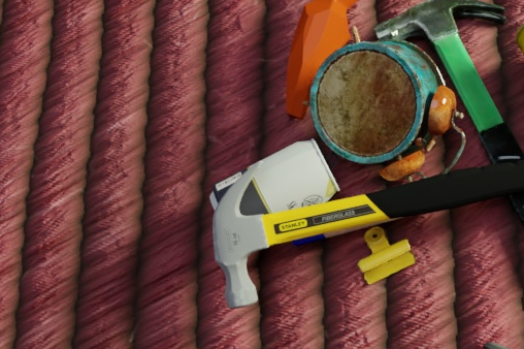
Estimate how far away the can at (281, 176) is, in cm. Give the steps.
Edge pixels: (212, 207), (323, 155)
True size ≈ 11.9 cm
Size in pixels = sqrt((323 - 212)^2 + (207 - 155)^2) = 123 px
Focal length ≈ 950 px
Depth = focal length * true size / size in pixels = 950 * 11.9 / 123 = 91.9 cm
